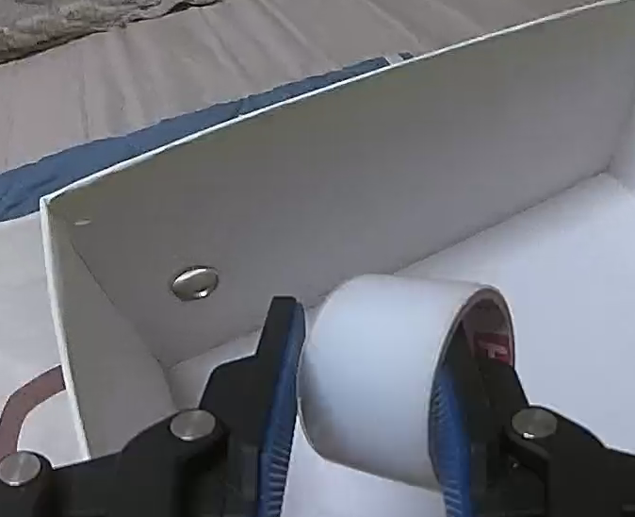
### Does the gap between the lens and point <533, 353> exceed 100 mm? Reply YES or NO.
YES

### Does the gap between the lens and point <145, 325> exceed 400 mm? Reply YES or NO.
NO

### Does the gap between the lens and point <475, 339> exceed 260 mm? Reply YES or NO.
NO

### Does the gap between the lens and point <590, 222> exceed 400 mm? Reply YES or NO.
NO

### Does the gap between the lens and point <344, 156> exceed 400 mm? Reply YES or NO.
NO

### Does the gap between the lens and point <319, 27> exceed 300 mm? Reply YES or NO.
YES

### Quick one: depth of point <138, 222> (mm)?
The depth is 190 mm.

